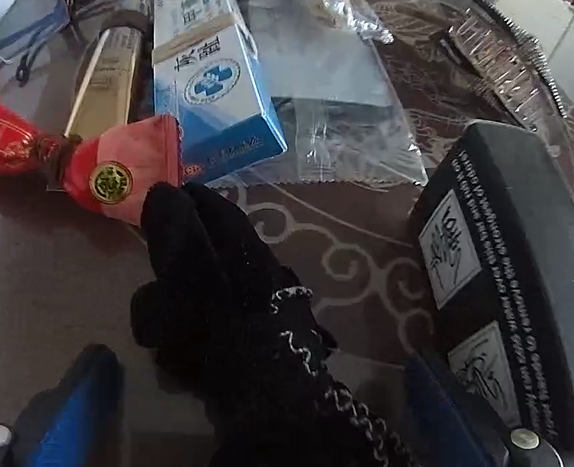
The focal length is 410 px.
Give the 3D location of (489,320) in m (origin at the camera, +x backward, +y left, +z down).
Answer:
(-0.110, -0.060, 0.025)

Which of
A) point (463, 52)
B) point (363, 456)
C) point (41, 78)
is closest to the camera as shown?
point (363, 456)

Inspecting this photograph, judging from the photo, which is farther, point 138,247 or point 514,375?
point 138,247

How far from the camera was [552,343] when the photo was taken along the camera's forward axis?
0.280 feet

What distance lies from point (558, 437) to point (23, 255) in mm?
174

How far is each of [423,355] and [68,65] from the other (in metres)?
0.21

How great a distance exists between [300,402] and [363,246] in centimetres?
8.1

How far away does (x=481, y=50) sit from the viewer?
208 millimetres

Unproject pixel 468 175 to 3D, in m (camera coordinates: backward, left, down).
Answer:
(-0.123, -0.058, -0.019)

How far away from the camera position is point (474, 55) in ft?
0.69

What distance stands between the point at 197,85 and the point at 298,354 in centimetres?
10.4

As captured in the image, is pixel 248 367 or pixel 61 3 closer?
pixel 248 367

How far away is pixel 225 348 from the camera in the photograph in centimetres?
9.4

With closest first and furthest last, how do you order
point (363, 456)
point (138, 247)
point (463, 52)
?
point (363, 456) → point (138, 247) → point (463, 52)

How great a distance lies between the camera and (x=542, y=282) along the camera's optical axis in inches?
3.64

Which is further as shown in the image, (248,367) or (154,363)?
(154,363)

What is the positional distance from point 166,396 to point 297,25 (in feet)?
0.65

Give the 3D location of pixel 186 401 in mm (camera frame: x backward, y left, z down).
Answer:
(-113, 29, 50)

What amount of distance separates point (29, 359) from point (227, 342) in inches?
2.77

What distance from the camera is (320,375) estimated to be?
0.09 m

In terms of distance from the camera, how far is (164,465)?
102 mm

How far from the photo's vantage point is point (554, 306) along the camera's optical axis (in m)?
0.09

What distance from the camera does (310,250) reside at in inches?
5.89
